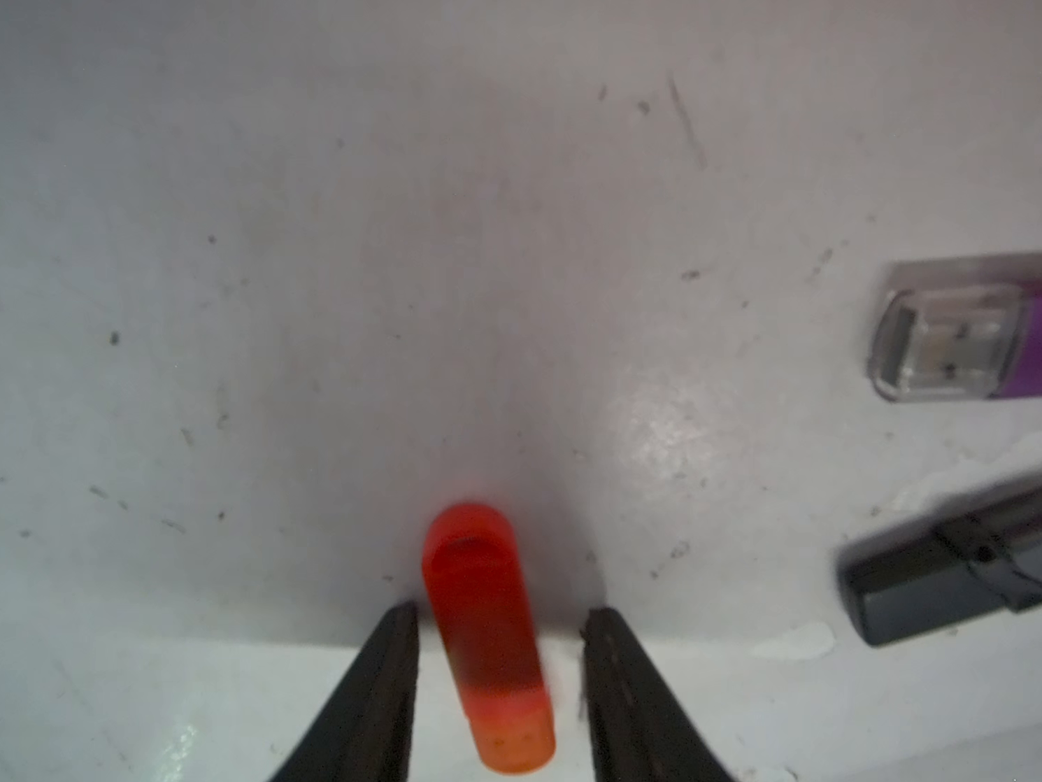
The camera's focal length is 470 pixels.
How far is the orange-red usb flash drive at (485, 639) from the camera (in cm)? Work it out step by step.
True size ≈ 1.7 cm
Edges: (444, 649), (535, 629)
Size in pixels = √((535 − 444)² + (649 − 629)²) = 93 px
Depth = focal length × true size / size in pixels = 470 × 1.7 / 93 = 8.6 cm
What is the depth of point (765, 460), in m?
0.084
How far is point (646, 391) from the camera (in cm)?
7.8
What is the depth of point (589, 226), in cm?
6.8
